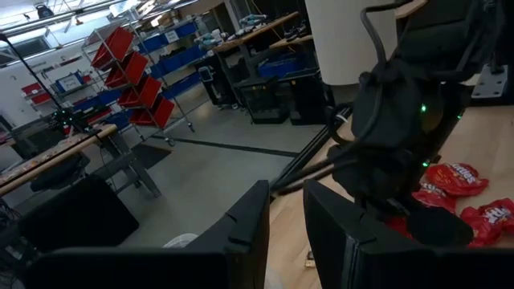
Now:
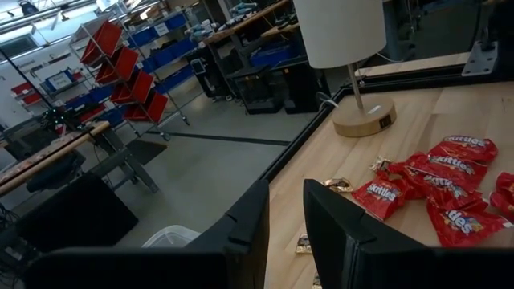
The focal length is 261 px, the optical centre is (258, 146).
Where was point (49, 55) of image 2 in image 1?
[60, 57]
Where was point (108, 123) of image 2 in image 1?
[115, 126]
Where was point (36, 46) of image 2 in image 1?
[49, 48]
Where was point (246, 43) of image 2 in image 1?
[254, 54]
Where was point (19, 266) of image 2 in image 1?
[18, 266]
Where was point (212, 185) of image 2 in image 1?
[215, 193]
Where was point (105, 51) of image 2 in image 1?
[116, 56]
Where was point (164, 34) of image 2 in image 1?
[173, 41]
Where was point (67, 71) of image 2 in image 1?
[77, 73]
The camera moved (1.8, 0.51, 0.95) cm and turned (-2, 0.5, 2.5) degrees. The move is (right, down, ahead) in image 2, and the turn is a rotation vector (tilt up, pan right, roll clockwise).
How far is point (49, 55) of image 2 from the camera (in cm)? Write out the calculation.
Match in image 1: (60, 57)
Lens distortion: small
With the camera's turn undone = (60, 57) rotated by (2, -0.5, -2.5) degrees = (50, 55)
Shift in x = 50 - 49 = 1 px, too small to triangulate
Estimated depth ≈ 434.1 cm
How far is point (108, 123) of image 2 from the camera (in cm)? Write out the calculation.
Match in image 1: (115, 126)
Lens distortion: small
With the camera's turn undone = (115, 126) rotated by (2, -0.5, -2.5) degrees = (111, 123)
Shift in x = 111 - 108 = 3 px, too small to triangulate
Estimated depth ≈ 227.2 cm
